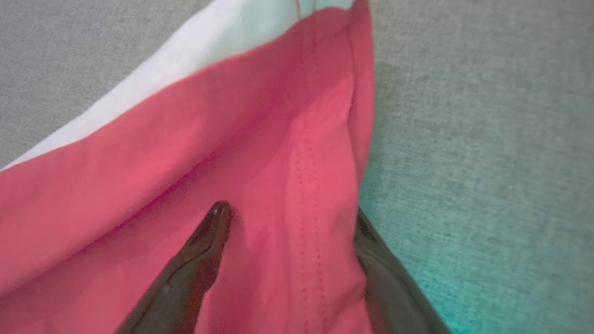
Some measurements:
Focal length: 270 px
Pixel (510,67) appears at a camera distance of 0.087 m.
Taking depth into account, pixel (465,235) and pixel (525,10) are 0.074 m apart.
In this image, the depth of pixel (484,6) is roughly 0.093 m.
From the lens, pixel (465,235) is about 0.083 m away.
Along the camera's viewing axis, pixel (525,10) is 0.089 m out.
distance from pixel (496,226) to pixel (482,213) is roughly 0.005 m
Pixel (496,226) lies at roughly 0.080 m from the camera.
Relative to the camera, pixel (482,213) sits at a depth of 0.082 m.
